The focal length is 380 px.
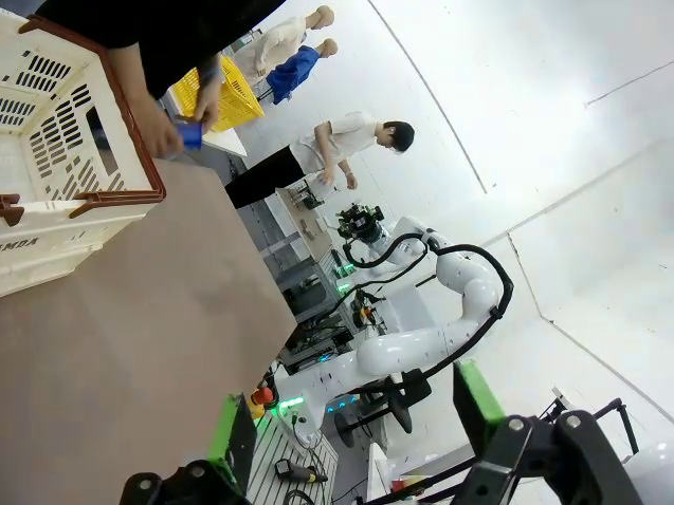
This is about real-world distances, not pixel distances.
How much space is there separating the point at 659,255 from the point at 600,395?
2481 mm

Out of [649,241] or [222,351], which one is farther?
[649,241]

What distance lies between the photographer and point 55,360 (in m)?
0.368

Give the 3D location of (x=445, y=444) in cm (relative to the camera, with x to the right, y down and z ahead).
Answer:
(107.4, 186.9, 332.8)

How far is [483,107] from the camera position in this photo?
4110 millimetres

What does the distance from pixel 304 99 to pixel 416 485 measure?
4332 millimetres

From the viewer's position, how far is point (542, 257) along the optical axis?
4.341 metres

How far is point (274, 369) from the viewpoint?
3.588ft

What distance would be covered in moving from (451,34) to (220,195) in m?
4.027

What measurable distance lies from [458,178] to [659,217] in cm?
317.3

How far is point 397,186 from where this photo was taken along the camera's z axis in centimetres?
438.8

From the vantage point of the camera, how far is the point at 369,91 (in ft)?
13.839

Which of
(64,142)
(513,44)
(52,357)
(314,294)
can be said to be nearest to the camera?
(52,357)

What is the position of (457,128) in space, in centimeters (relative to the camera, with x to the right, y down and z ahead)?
(141.1, -145.6, 418.7)

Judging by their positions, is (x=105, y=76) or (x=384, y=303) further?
(x=384, y=303)

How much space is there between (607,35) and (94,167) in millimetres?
5897

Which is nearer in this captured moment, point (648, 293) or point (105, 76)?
point (105, 76)

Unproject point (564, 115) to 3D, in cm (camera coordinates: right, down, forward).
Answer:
(283.7, -171.9, 399.9)

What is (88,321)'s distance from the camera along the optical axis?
46.1 centimetres

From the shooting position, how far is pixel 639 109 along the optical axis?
381.2 cm

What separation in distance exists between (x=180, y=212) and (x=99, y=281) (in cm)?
43.7

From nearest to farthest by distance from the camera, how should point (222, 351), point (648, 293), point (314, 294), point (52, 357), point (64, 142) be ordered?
1. point (52, 357)
2. point (64, 142)
3. point (222, 351)
4. point (314, 294)
5. point (648, 293)

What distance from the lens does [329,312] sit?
255.6cm
